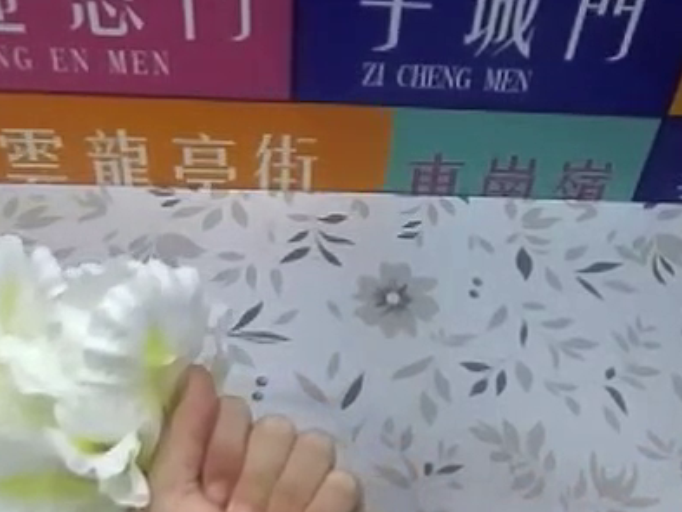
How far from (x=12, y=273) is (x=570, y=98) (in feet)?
1.605

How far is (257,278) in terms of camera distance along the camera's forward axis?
2.357 ft

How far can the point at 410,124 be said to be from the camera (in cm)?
75.4

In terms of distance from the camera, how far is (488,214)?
78.4 cm

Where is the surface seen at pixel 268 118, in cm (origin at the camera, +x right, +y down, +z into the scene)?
(-5.8, -10.9, 74.7)

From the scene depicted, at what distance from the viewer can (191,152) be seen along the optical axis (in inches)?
30.16

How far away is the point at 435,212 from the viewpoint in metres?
0.784

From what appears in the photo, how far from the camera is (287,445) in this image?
387mm

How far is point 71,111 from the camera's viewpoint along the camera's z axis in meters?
0.737

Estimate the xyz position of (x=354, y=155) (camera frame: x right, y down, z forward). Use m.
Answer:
(0.011, -0.082, 0.769)

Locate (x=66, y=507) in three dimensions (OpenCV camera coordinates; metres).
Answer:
(-0.113, 0.104, 0.372)

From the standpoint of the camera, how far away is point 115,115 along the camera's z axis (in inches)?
29.11

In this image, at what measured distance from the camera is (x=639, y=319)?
2.351ft
